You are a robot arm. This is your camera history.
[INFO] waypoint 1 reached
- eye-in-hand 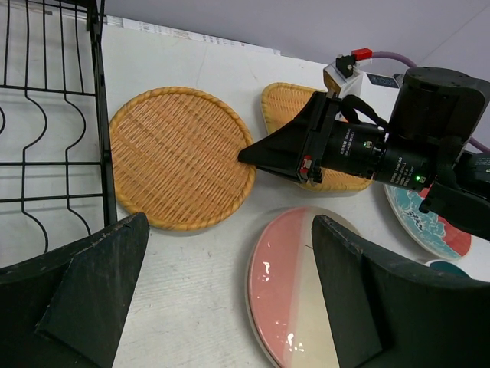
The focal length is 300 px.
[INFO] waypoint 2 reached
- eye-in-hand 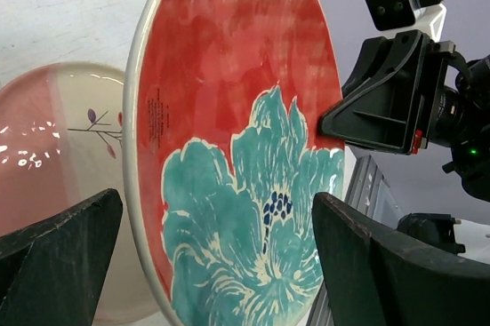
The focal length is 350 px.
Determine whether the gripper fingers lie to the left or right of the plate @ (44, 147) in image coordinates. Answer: right
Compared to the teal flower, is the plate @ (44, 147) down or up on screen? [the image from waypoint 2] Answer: up
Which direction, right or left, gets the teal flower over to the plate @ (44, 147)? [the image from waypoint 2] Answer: left
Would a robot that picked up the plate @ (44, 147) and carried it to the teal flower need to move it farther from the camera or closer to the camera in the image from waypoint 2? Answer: closer
